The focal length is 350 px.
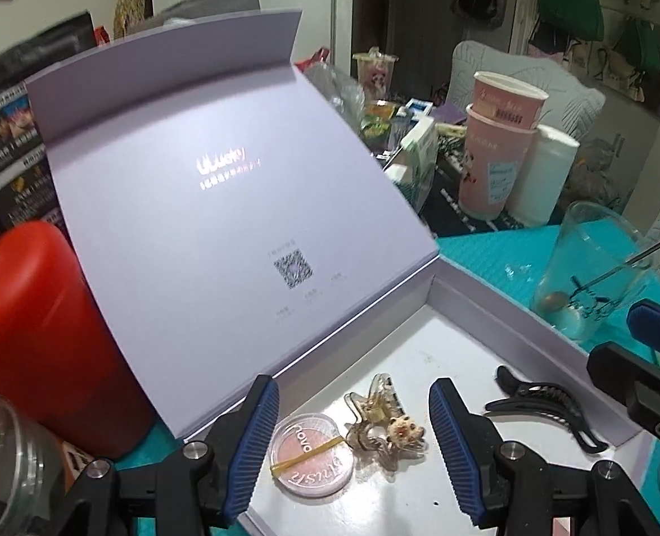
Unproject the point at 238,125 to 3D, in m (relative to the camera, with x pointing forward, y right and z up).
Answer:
(0.232, -0.068, 0.105)

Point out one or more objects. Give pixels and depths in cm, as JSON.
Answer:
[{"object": "lavender gift box", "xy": [493, 307], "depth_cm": 23.8}, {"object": "black hair clip", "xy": [548, 408], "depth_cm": 20.1}, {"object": "round blush compact", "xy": [310, 455], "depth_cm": 18.9}]

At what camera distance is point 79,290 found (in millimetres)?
153

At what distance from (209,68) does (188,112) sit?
0.049 meters

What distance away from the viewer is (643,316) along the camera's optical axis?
9.7cm

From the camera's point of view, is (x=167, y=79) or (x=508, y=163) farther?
(x=508, y=163)

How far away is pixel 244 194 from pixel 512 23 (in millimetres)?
1971

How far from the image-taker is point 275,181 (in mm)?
226

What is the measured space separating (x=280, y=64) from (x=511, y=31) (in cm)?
181.4

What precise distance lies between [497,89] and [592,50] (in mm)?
2146

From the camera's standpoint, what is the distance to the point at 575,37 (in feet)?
3.901

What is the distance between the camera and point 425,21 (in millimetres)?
2355

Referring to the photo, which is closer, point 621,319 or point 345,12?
point 621,319

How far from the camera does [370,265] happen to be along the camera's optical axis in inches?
9.04

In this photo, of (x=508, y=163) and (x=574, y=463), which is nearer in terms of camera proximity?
(x=574, y=463)

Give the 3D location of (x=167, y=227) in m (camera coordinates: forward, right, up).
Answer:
(0.189, -0.097, 0.025)

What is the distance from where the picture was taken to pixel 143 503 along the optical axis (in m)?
0.059

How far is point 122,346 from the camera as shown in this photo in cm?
15.8
